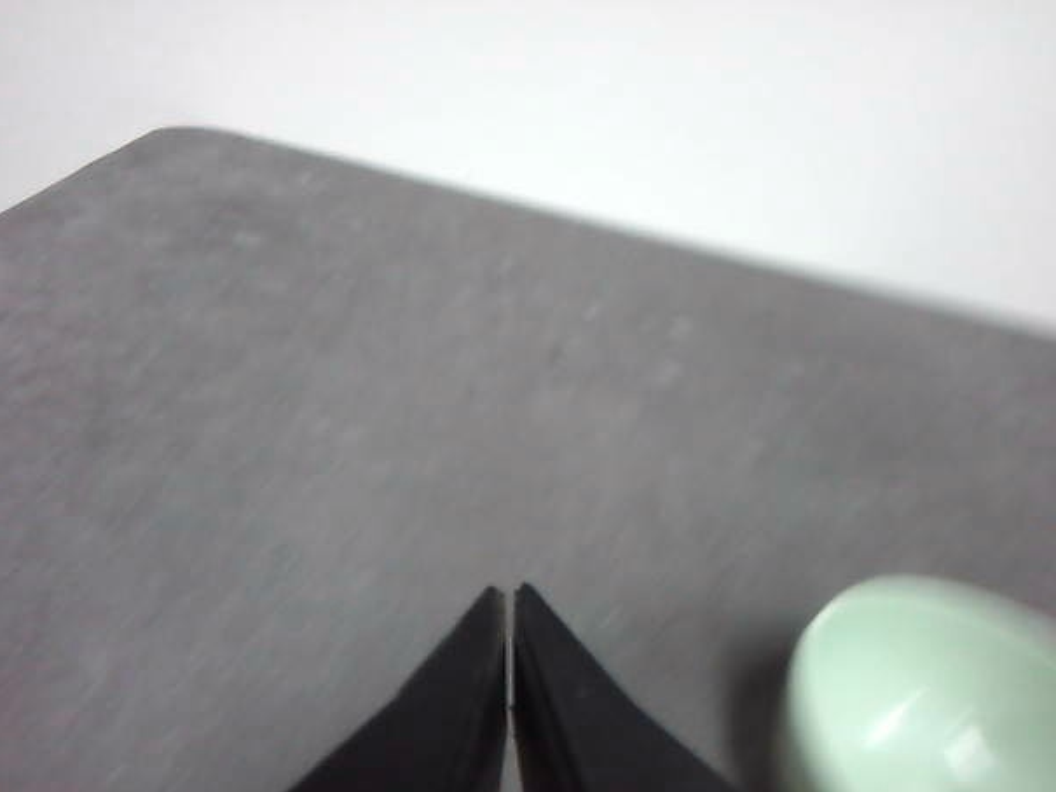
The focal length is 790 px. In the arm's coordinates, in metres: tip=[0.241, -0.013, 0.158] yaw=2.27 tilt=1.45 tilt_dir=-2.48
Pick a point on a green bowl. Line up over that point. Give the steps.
Green bowl: pixel (918, 714)
Spot straight below the gripper: below the picture
Gap right in the picture ~ 0.179 m
Gap up in the picture ~ 0.110 m
Picture right, in the arm's axes = (cos(yaw), sin(yaw)) = (cos(2.27), sin(2.27)) = (-0.644, 0.765)
Picture up, in the arm's axes = (-sin(yaw), cos(yaw)) = (-0.765, -0.644)
Move = gap right * picture right + gap up * picture up = 0.179 * (-0.644, 0.765) + 0.110 * (-0.765, -0.644) = (-0.199, 0.066) m
Goal = tip + move = (0.241, -0.013) + (-0.199, 0.066) = (0.042, 0.053) m
Length of the move = sqrt((-0.199)**2 + 0.066**2) = 0.210 m
Already lined up (within 0.02 m)? 0.210 >= 0.02, so no
